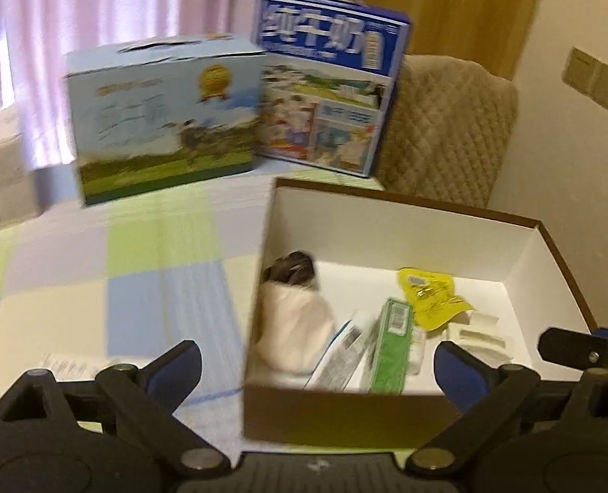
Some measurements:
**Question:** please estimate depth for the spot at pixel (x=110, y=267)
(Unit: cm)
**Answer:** About 44.2 centimetres from the camera.

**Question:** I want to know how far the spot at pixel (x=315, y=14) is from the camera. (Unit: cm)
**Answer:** Somewhere near 50.1 centimetres.

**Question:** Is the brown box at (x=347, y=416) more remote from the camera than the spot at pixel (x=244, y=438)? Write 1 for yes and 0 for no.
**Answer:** 0

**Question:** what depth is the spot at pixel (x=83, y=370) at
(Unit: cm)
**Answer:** Its depth is about 31.3 centimetres.

